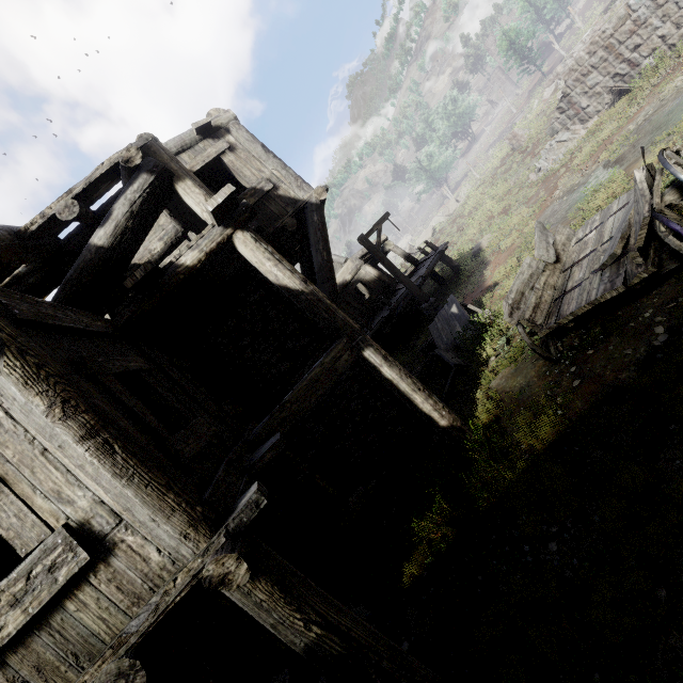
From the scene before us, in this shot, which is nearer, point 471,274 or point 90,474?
point 90,474

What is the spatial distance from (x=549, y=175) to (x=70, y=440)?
1968cm

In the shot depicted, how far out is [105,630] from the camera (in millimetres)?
2602

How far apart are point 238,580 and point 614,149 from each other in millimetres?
14463

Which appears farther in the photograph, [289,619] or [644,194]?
[644,194]

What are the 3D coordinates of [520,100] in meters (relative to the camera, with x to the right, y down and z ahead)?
(31.60, -42.55, 60.38)

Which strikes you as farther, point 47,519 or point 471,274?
point 471,274

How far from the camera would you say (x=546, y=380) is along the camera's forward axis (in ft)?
17.3

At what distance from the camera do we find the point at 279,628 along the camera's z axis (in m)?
2.68

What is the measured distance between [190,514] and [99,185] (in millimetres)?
5679

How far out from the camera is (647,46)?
11.9 meters

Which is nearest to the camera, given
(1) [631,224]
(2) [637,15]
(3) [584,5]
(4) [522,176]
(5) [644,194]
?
(5) [644,194]

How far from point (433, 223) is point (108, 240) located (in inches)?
1518

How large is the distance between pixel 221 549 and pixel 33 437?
169 cm

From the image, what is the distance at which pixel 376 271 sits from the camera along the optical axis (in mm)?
18906

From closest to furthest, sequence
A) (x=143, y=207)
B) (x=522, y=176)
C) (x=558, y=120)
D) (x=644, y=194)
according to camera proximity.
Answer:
(x=644, y=194), (x=143, y=207), (x=558, y=120), (x=522, y=176)

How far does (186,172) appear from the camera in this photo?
5383 mm

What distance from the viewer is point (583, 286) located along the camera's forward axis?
4.70 m

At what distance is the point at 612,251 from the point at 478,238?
1734 centimetres

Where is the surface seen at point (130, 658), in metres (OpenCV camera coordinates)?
(-1.51, 2.28, 2.45)

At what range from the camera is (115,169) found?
17.2 feet

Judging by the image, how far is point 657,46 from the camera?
11.7 meters

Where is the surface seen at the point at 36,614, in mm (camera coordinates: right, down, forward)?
(-2276, 2037, 2551)
